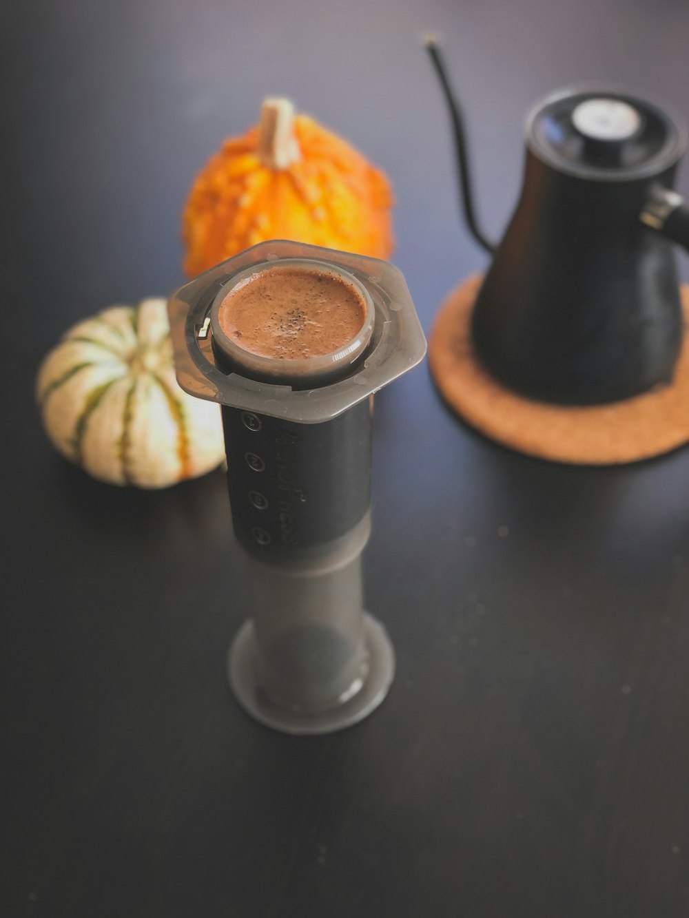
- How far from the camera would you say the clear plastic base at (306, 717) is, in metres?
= 0.789
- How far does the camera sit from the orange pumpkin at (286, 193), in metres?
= 0.905
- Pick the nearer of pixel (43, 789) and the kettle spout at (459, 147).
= pixel (43, 789)
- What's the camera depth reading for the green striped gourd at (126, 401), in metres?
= 0.838
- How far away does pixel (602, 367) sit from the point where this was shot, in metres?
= 0.887
